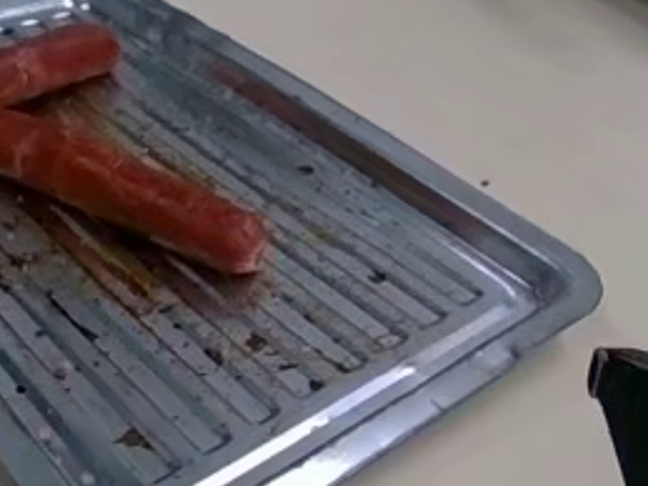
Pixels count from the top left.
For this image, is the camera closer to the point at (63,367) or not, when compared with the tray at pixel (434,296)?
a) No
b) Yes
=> b)
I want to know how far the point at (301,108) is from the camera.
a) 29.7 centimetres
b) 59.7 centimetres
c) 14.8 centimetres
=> a)
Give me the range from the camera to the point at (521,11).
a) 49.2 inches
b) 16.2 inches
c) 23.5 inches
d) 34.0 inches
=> b)
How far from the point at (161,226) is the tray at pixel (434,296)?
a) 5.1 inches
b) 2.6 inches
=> b)
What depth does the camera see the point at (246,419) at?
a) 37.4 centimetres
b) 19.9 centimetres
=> b)
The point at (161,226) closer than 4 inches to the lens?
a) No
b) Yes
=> a)
